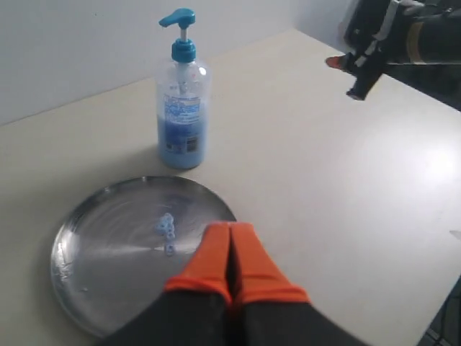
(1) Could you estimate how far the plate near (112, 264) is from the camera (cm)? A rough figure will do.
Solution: The plate near (112, 264) sits about 47 cm away.
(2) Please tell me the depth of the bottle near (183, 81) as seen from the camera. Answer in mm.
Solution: Roughly 513 mm.
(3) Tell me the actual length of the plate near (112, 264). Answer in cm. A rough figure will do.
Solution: Around 25 cm long.
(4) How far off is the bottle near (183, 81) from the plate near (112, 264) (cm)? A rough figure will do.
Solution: The distance is about 27 cm.
